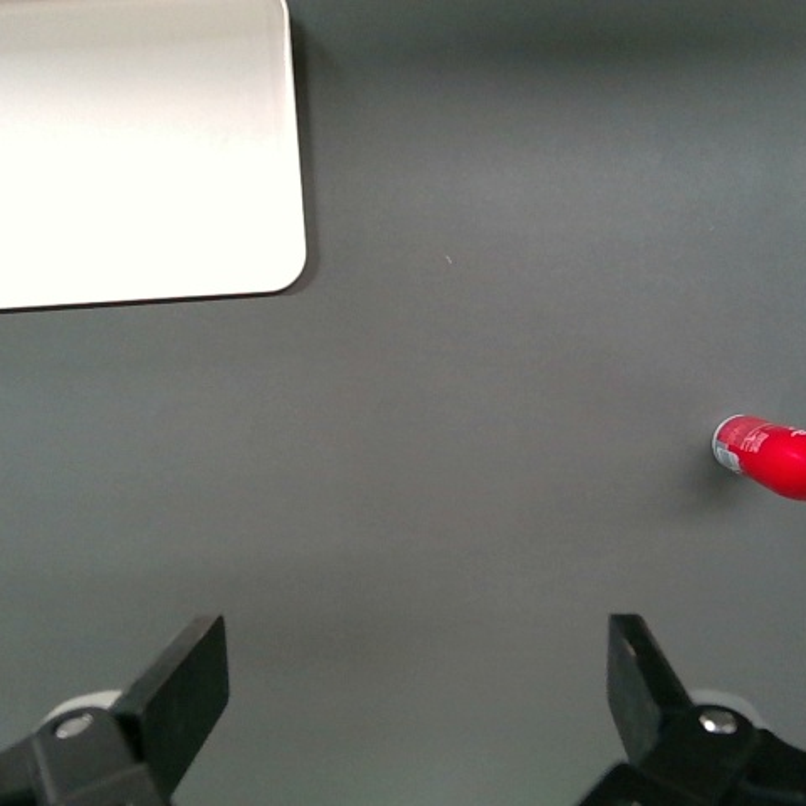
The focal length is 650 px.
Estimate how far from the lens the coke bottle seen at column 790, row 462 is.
The coke bottle seen at column 790, row 462 sits about 44.7 cm away.
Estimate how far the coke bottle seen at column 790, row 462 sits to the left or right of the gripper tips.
Close to 24.4 cm to the right.
